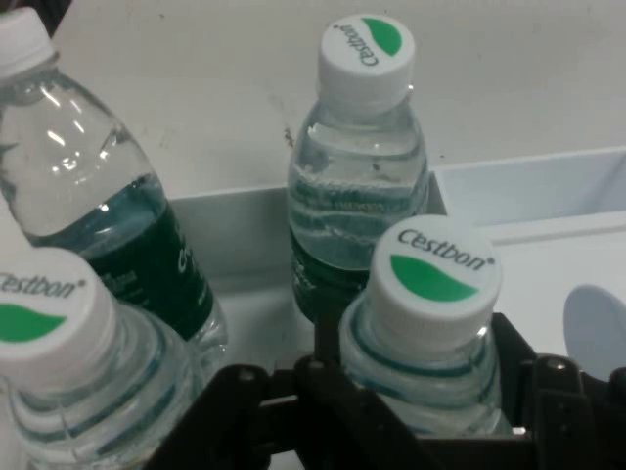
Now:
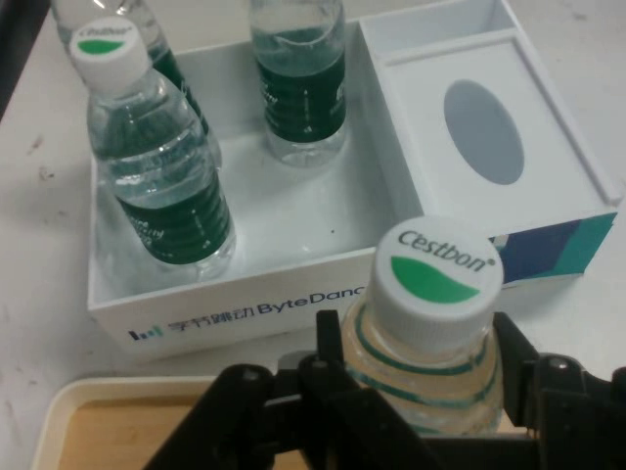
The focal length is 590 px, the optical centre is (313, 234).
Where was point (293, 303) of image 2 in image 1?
out of view
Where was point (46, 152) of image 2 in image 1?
out of view
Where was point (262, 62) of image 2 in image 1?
[299, 240]
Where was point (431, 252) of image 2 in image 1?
moved
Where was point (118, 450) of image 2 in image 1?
out of view
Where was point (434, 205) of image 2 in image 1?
out of view
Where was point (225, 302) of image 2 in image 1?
out of view
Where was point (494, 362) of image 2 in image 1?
moved
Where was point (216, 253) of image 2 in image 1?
out of view
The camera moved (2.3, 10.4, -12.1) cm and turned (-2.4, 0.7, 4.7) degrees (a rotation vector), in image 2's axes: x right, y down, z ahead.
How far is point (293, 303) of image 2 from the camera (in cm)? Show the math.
Match in image 1: out of view, so can't triangulate
Depth ≈ 35.9 cm
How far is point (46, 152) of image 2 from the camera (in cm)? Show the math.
Match in image 1: out of view, so can't triangulate
Depth ≈ 49.8 cm
